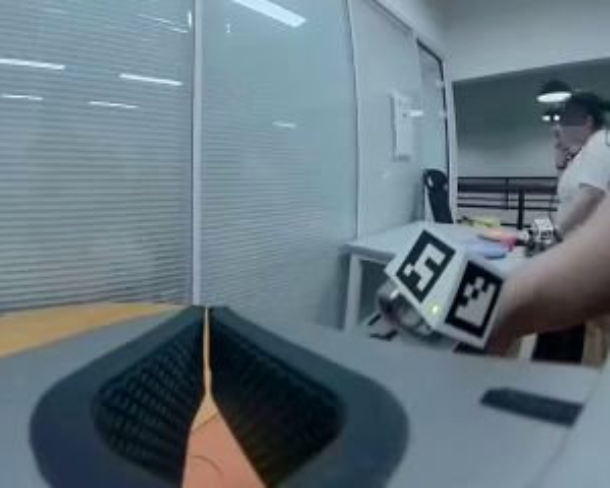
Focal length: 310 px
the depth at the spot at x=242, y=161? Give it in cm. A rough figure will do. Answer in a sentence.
Relative to the camera, the spot at x=242, y=161 sits at a depth of 116 cm.
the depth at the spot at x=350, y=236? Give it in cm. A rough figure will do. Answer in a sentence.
Relative to the camera, the spot at x=350, y=236 sits at a depth of 185 cm.
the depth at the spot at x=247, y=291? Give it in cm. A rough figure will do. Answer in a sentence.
Relative to the camera, the spot at x=247, y=291 sits at a depth of 131 cm.
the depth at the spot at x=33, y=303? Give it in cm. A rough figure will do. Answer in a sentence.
Relative to the camera, the spot at x=33, y=303 sits at a depth of 69 cm.
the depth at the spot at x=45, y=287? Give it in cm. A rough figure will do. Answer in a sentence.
Relative to the camera, the spot at x=45, y=287 sits at a depth of 71 cm.
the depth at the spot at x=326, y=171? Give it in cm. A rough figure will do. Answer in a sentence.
Relative to the camera, the spot at x=326, y=171 sits at a depth of 158 cm.
